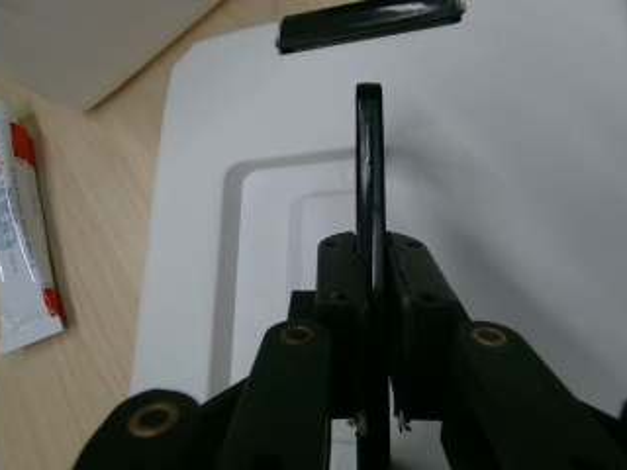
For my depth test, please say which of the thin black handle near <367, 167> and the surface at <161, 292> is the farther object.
The surface at <161, 292> is deeper.
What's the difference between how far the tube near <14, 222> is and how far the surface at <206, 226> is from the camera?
By about 4.6 centimetres.
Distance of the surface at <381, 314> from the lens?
Estimated at 8.8 centimetres.
